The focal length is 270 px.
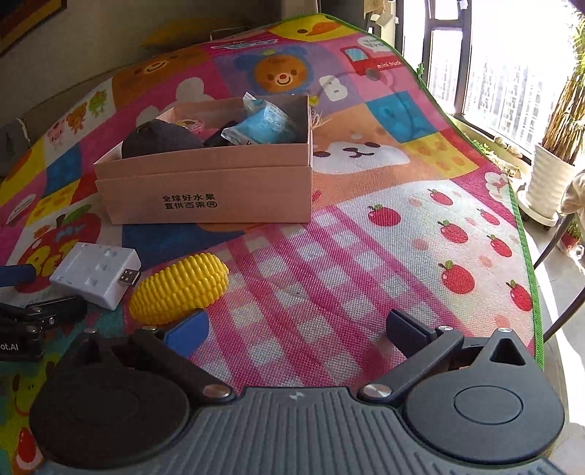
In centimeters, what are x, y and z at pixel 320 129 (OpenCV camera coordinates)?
(3.5, -17.6, 39.0)

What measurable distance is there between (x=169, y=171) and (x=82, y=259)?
0.340 ft

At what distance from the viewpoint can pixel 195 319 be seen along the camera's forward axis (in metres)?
0.114

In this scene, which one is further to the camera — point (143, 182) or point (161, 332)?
point (143, 182)

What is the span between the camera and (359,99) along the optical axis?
40.1 centimetres

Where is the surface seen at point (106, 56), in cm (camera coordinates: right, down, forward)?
(-91.2, -90.4, 81.7)

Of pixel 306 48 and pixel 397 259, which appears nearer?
pixel 397 259

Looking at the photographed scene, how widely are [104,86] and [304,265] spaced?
1.804 feet

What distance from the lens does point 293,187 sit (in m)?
0.202

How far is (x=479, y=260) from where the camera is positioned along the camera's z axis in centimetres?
19.1

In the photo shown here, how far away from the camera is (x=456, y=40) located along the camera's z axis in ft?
5.729

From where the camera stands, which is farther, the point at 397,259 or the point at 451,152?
the point at 451,152

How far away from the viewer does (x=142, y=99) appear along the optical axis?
1.216 ft

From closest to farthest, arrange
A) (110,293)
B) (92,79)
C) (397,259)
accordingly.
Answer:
1. (110,293)
2. (397,259)
3. (92,79)

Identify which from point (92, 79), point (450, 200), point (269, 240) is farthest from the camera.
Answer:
point (92, 79)

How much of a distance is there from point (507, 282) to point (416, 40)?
11.278 feet

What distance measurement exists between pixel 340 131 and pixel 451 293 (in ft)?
1.009

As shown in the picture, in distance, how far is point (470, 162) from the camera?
35.8 cm

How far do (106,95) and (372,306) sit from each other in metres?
0.567

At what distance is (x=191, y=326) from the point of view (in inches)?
4.31

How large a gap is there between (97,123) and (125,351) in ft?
1.640

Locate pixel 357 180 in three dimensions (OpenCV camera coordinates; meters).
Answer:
(0.063, -0.069, 0.280)

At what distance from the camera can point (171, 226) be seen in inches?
8.91
